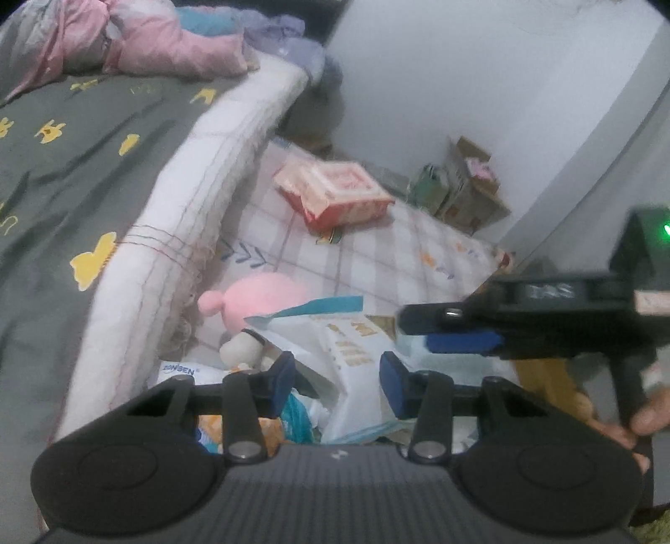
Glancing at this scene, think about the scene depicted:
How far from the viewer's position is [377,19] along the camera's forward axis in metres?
1.27

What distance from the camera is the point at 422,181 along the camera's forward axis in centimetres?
178.4

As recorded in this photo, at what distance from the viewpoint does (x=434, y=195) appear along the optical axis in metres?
1.75

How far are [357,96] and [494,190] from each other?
3.241 feet

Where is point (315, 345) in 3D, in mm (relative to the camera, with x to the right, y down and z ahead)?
(-15, 40, 190)

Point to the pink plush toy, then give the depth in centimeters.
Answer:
[260,301], 24.5 centimeters

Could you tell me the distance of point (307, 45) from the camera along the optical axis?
3.805 ft

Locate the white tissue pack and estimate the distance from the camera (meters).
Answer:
(356, 368), 0.176 meters

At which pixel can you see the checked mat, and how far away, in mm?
(377,250), 492 mm

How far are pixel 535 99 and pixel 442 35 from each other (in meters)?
0.71

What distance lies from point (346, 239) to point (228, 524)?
1.482ft

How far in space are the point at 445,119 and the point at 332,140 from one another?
28.88 inches

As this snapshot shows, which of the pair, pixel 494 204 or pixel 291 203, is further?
pixel 494 204

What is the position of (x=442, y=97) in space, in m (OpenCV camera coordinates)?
(0.619, -1.111, 1.574)

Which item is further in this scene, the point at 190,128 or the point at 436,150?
the point at 436,150

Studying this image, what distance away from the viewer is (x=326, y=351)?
0.607 feet

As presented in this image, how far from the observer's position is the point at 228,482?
0.05 metres

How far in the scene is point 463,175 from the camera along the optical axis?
164.2 cm

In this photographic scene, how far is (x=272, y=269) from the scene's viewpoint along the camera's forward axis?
14.51 inches

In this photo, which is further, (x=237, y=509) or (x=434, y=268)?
(x=434, y=268)
